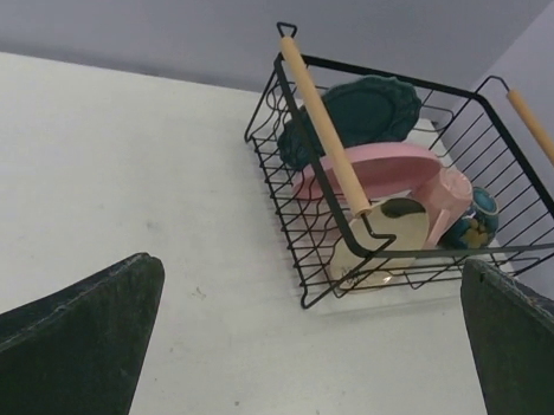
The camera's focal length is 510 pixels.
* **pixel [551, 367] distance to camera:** 0.083 m
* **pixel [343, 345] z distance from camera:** 0.625 m
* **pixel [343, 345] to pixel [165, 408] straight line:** 0.228 m
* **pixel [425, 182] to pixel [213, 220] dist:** 0.293 m
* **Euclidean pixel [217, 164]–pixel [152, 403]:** 0.328 m
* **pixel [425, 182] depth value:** 0.699 m
